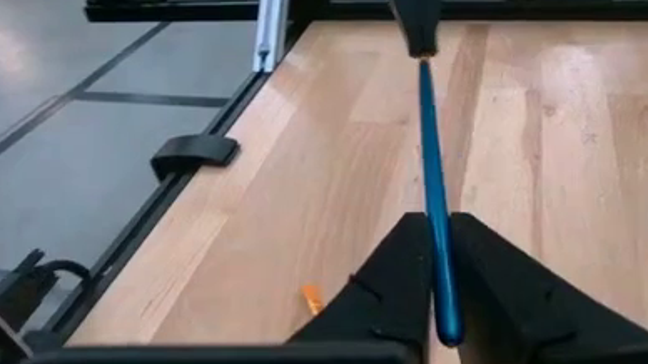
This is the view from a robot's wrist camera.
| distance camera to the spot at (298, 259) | 31.2 centimetres |
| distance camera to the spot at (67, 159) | 199.6 centimetres |
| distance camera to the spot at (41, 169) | 196.6 centimetres |
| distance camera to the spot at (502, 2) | 49.4 centimetres |
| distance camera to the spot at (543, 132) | 35.9 centimetres |
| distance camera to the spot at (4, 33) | 307.8 centimetres |
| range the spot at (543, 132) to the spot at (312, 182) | 16.2 centimetres |
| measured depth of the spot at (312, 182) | 36.3 centimetres |
